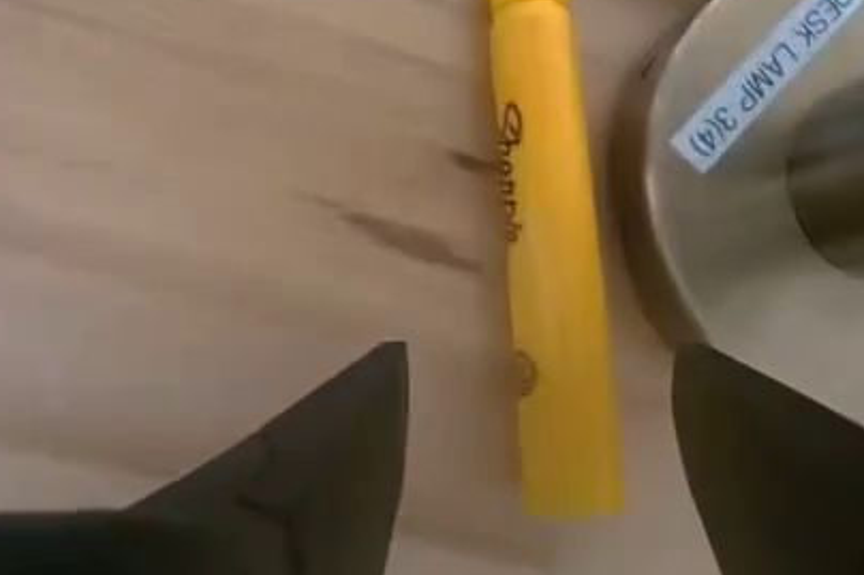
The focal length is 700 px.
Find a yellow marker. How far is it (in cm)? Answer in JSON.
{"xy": [542, 187], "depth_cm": 12.9}
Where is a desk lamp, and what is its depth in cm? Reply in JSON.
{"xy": [830, 167], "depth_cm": 12.9}
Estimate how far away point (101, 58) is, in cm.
12.9
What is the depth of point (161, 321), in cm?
12.4
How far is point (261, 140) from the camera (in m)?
0.134
